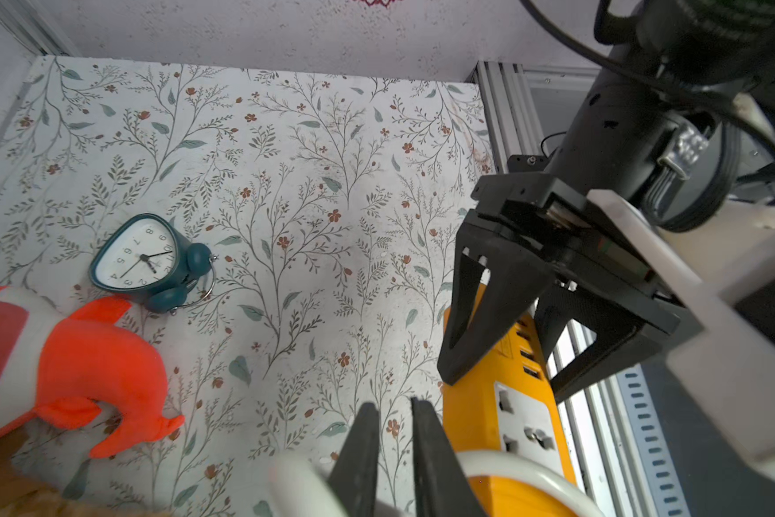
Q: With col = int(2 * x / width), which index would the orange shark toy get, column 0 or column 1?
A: column 0
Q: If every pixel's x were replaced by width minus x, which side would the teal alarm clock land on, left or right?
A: right
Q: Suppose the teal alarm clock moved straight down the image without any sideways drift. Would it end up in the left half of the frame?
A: yes
